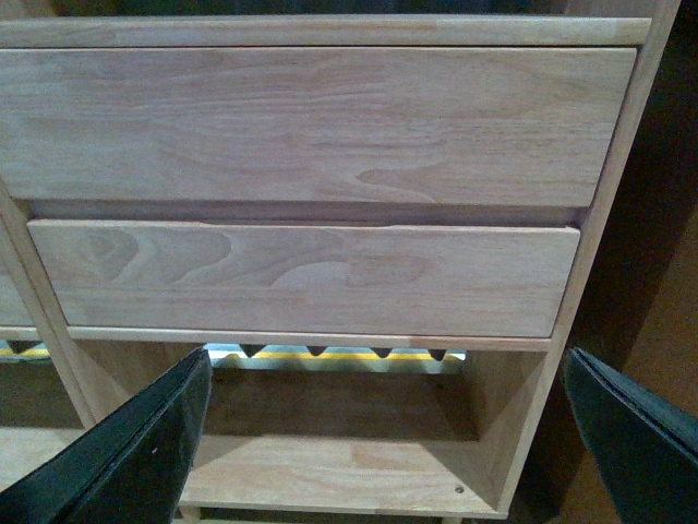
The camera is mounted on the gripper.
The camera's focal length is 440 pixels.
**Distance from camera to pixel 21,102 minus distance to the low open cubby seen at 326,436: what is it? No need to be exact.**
About -41 cm

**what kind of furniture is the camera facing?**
it's facing a unit with drawers and open shelf space below them.

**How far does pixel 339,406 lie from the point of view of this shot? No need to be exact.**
About 83 cm

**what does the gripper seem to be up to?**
maybe getting ready to open a drawer

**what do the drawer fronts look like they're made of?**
they look like pale wood with a visible grain.

